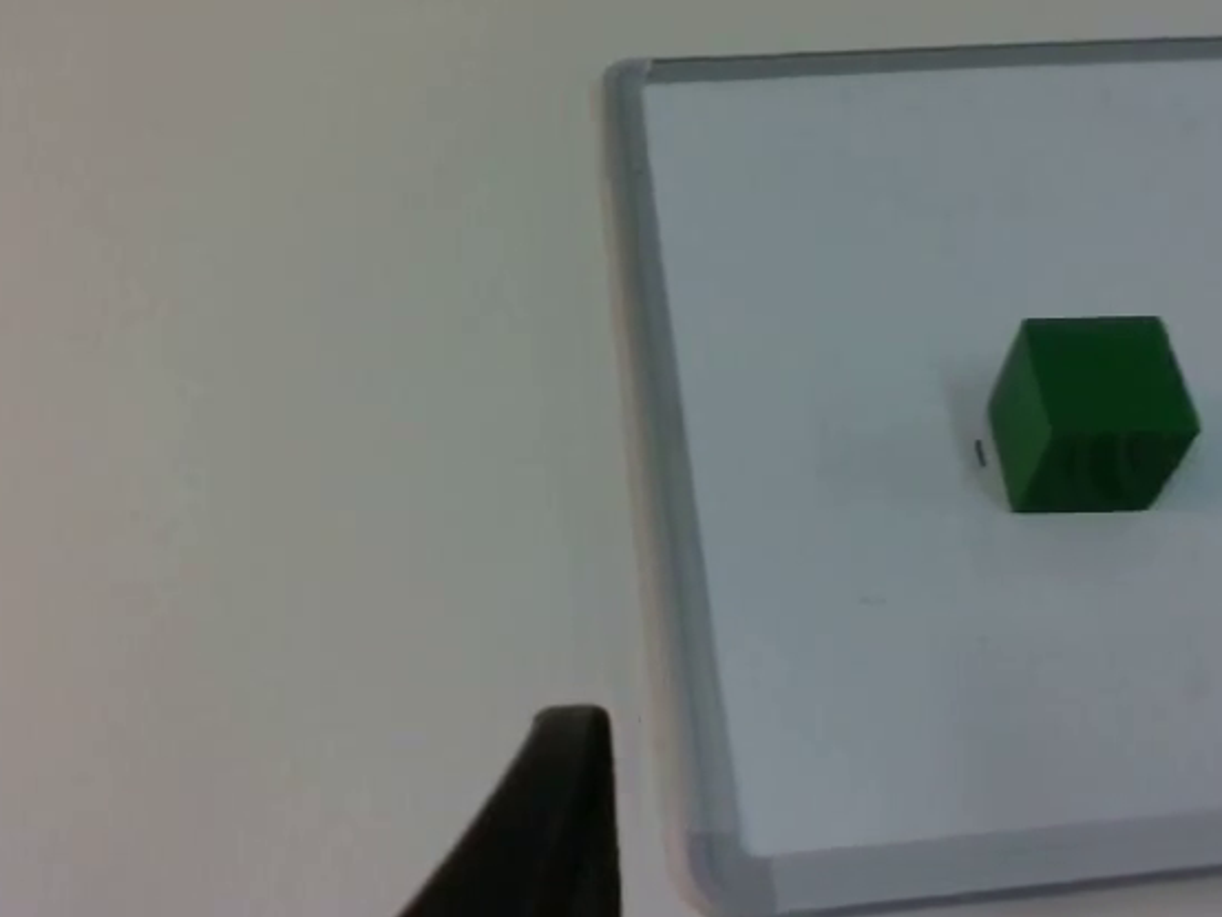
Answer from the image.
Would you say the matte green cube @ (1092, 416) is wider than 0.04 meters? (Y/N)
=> Y.
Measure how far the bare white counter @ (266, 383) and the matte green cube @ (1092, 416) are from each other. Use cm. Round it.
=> 29
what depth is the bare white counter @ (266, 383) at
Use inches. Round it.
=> 20
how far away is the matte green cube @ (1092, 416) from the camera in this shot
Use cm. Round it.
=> 44
